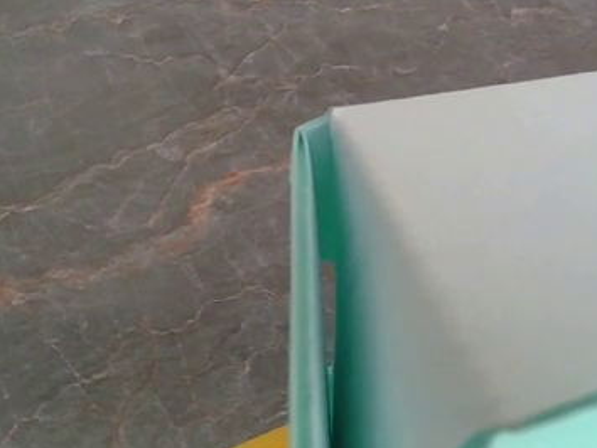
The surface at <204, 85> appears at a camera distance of 28.3 centimeters.
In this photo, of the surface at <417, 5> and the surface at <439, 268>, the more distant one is the surface at <417, 5>.
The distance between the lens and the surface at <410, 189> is 8.5 centimeters.
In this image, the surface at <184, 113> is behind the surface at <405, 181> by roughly 18.7 centimeters.
